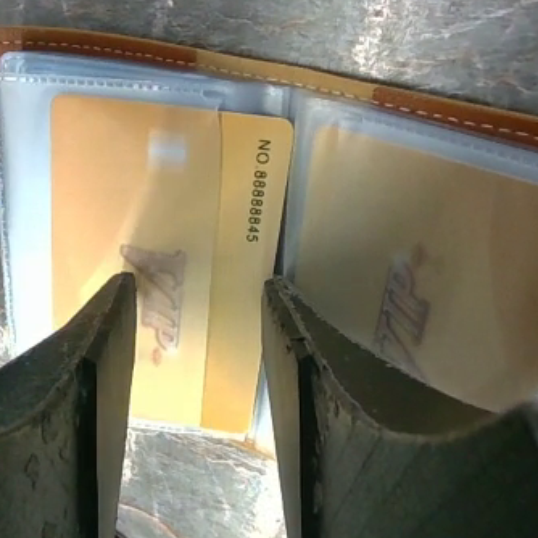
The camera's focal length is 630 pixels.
Should a planner that only sees the left half of the picture be able to grasp the sleeves near column 21, row 231?
Answer:
yes
Which way must the camera pan, left or right, for the sleeves near column 21, row 231 to arrive at the middle of the frame?
Answer:
left
